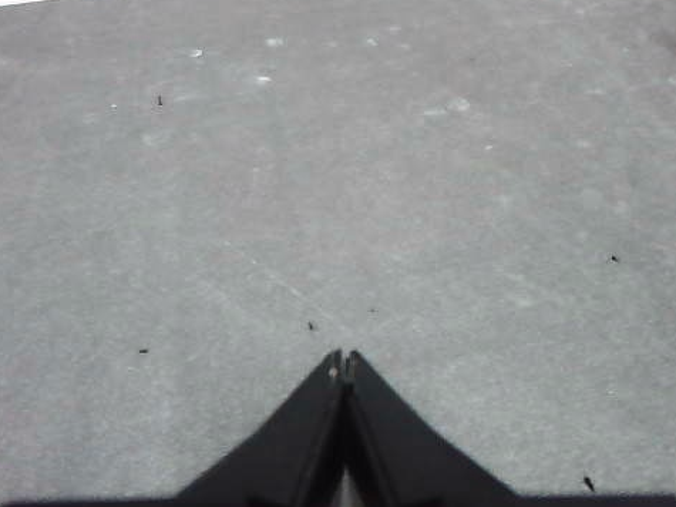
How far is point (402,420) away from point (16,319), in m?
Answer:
approximately 0.255 m
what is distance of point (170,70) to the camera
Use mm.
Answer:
approximately 509 mm
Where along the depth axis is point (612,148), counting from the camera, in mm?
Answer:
approximately 378 mm
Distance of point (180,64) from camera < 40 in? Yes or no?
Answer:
yes
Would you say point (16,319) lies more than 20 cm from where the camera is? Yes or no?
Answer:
yes
